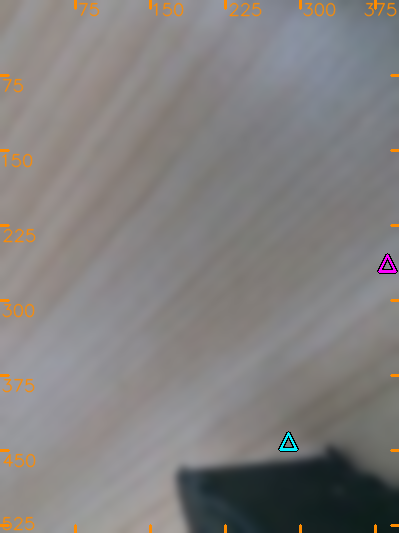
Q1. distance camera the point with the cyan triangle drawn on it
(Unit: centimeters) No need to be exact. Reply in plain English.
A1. About 10 cm from the camera.

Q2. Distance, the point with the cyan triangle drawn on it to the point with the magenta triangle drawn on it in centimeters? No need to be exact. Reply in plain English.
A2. About 3 cm.

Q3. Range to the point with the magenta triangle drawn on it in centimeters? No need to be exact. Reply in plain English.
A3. 10 cm from the camera.

